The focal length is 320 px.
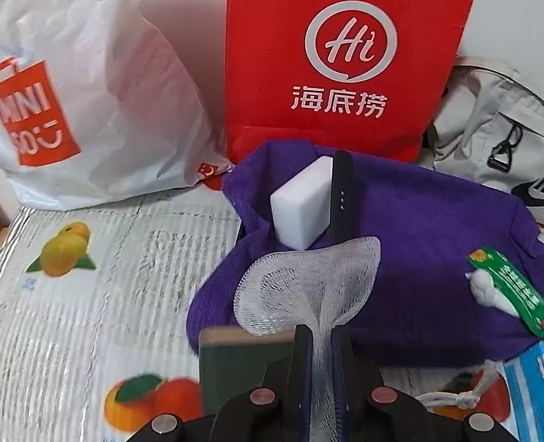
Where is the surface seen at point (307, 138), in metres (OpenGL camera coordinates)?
(0.036, 0.090, -0.332)

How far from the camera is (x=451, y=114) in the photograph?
0.320m

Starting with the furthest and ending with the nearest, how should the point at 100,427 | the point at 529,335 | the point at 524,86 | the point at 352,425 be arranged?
the point at 524,86, the point at 529,335, the point at 100,427, the point at 352,425

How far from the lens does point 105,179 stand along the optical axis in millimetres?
260

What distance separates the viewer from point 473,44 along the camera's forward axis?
0.336 meters

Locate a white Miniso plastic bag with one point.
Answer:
(69, 78)

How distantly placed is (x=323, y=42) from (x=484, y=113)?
205 mm

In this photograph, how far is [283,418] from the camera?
0.213 feet

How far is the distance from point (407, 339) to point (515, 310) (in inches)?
5.84

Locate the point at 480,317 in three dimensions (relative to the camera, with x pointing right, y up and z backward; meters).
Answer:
(0.190, -0.086, -0.232)

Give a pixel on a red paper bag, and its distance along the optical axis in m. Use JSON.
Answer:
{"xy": [346, 42], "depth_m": 0.251}

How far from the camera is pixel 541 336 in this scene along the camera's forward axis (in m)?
0.197

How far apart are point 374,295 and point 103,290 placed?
23.4cm

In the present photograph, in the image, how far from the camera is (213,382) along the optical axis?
143mm

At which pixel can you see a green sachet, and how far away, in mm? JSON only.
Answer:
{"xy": [520, 291], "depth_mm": 243}

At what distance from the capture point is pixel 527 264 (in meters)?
0.270

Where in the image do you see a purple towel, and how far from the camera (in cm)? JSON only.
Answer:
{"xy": [427, 247], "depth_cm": 28.9}

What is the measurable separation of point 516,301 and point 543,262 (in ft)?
0.256

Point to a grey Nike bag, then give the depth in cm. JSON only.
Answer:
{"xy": [525, 155], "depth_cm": 28.2}

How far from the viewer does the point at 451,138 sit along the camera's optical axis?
0.337 meters

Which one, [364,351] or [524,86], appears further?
[524,86]

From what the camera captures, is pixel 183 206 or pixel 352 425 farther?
pixel 183 206

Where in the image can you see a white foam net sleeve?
[310,288]
